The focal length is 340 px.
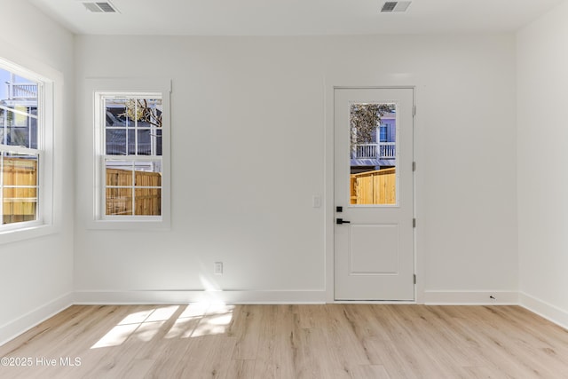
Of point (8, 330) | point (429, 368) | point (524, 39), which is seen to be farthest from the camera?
point (524, 39)

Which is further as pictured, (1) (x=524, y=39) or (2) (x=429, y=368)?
(1) (x=524, y=39)

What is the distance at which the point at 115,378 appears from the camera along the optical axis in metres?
2.18

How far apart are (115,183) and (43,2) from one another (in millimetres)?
1722

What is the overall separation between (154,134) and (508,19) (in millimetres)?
3688

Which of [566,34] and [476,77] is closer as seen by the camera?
[566,34]

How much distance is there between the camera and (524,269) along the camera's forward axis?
352 centimetres

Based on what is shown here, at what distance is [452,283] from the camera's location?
3.58 meters

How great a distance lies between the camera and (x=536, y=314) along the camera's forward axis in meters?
3.28

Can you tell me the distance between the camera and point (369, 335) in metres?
2.81

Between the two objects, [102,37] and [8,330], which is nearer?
[8,330]

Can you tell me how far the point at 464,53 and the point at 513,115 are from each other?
2.69 ft

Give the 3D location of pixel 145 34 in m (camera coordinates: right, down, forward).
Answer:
(-1.43, -1.60, 3.55)

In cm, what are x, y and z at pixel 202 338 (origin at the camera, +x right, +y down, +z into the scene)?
(-65, 119, 275)

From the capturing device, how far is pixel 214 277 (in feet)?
11.8

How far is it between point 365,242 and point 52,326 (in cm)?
300

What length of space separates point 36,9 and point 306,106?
2.59 metres

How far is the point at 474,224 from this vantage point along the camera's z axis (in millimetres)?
3584

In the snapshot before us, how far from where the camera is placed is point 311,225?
3.61 meters

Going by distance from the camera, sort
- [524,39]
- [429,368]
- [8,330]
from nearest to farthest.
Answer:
[429,368], [8,330], [524,39]

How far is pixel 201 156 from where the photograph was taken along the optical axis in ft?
11.8

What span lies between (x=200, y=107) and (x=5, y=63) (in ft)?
5.24

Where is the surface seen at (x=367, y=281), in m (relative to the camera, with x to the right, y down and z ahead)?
(0.88, 0.97, 3.61)
